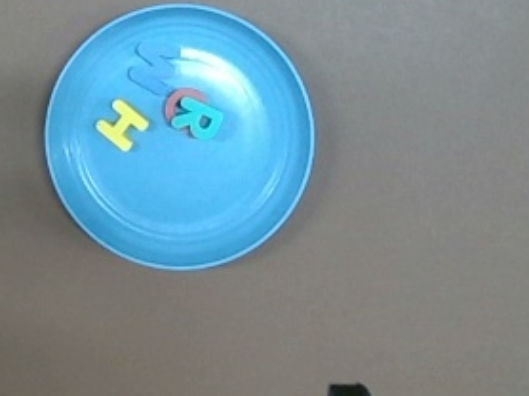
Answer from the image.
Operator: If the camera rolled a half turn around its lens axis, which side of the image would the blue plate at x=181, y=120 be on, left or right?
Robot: right
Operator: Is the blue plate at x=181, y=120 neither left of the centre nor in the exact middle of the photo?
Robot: no
